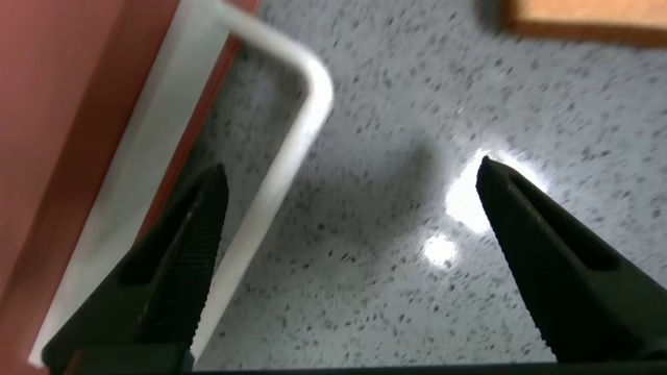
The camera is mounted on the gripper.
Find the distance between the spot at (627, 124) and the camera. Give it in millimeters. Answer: 151 millimeters
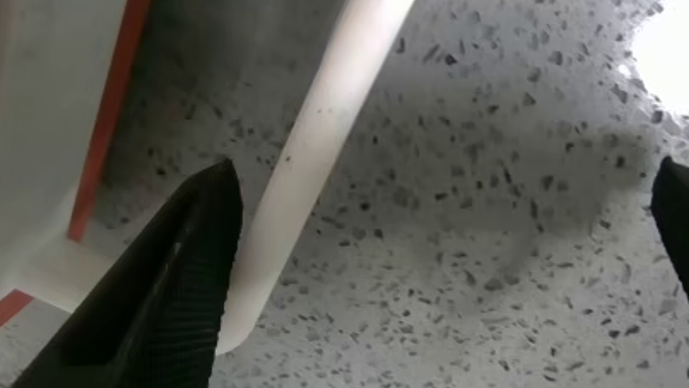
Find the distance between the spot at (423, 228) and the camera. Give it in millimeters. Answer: 147 millimeters
